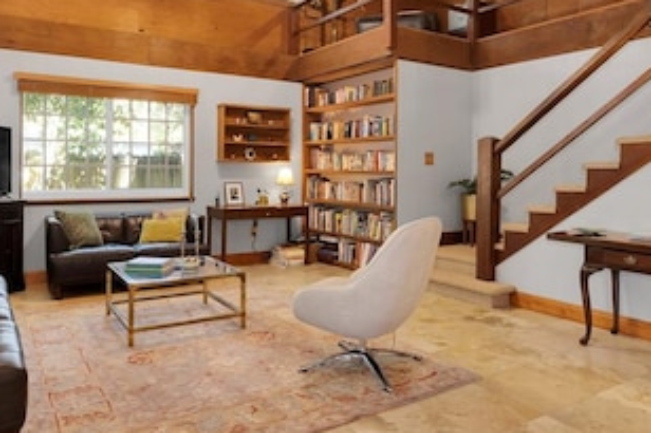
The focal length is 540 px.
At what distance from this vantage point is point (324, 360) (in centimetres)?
330

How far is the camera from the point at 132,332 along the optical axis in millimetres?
3552

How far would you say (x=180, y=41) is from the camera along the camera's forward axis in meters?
6.14

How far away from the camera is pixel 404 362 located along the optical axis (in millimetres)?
3399

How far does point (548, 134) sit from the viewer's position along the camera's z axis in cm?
541

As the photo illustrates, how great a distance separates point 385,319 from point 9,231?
148 inches

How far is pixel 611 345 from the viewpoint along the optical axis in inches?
149

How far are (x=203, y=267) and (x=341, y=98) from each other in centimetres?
325

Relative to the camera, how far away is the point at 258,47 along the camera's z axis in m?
6.72

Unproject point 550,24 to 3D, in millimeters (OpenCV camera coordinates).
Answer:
(2192, -1903, 5243)

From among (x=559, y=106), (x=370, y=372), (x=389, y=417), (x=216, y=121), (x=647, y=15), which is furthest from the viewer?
(x=216, y=121)

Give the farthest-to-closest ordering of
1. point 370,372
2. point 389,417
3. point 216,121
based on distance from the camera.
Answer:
point 216,121, point 370,372, point 389,417

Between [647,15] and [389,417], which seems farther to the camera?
[647,15]

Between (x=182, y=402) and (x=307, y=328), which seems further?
(x=307, y=328)

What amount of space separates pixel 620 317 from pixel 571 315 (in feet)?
1.17

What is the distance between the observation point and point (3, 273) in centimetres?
488

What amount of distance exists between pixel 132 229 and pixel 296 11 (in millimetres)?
3579

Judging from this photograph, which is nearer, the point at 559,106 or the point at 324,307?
the point at 324,307

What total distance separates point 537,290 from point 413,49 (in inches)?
104

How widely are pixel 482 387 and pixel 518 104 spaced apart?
3.47 metres

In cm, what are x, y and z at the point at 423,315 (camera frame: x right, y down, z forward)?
(77, 77, 442)

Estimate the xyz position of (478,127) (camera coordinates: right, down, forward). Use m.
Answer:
(1.69, -1.01, 6.00)

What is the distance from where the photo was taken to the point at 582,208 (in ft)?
13.9
